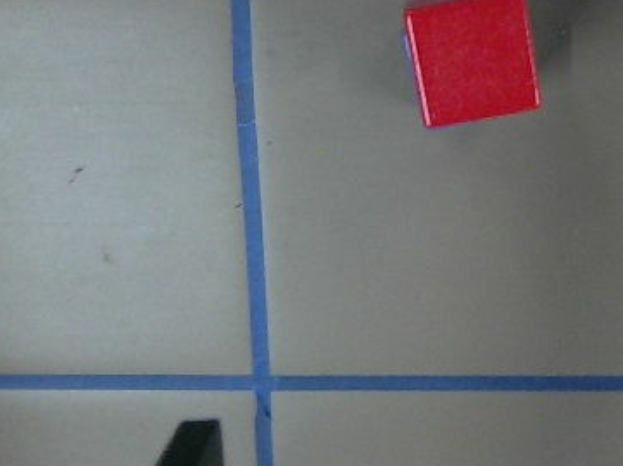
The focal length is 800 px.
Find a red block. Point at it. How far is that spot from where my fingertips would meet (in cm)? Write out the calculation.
Where the fingertips would meet: at (462, 437), depth: about 16.0 cm
Red block: at (470, 38), depth: about 36.5 cm
Ahead = object depth - fingertip depth = 36.5 - 16.0 = 20.5 cm
Right of the fingertips: about 1.7 cm
Down from the fingertips: about -10.5 cm
Distance = sqrt(ahead^2 + right^2 + down^2) = sqrt(20.5^2 + 1.7^2 + (-10.5)^2) = 23.1 cm
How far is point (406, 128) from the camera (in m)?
0.427
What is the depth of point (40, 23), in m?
0.417
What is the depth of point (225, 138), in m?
0.430
